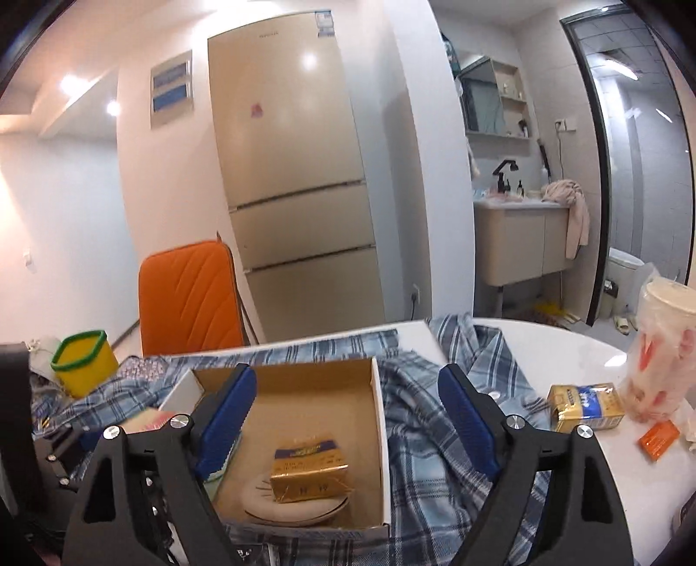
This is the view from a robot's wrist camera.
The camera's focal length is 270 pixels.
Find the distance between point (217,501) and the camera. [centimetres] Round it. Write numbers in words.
sixteen centimetres
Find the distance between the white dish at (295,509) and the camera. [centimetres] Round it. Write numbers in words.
twelve centimetres
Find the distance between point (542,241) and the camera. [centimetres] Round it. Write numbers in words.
one hundred fourteen centimetres
